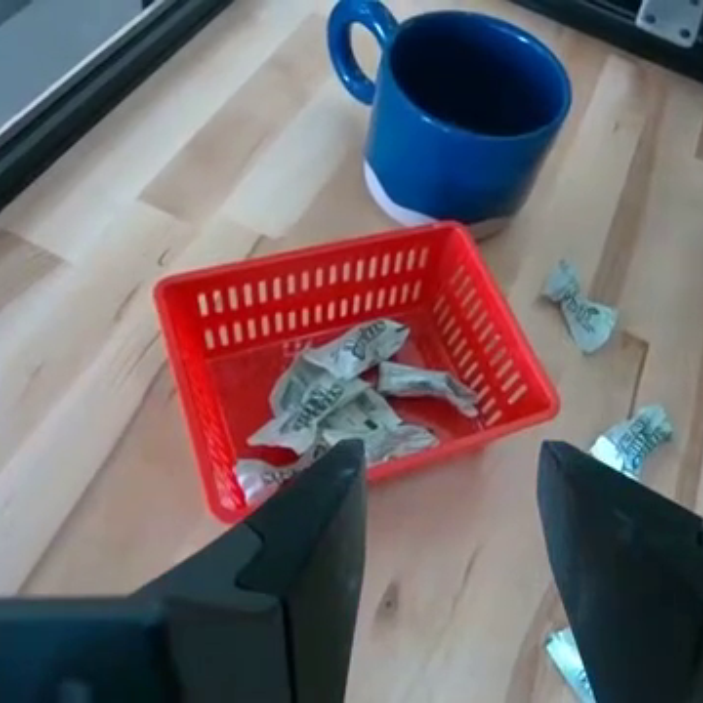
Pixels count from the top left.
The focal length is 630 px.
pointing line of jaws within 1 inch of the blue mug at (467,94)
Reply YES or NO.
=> NO.
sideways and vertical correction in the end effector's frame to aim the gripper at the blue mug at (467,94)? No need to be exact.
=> To line the gripper up with the blue mug at (467,94) in its own frame, it should move 3 centimeters to the right and 8 centimeters up.
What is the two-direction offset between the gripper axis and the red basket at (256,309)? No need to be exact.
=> You'd move 8 centimeters to the left and 3 centimeters down.
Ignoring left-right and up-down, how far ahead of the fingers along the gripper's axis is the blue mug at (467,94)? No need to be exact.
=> I'd say 33 centimeters.
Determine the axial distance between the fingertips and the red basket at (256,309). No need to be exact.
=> Around 20 centimeters to go.
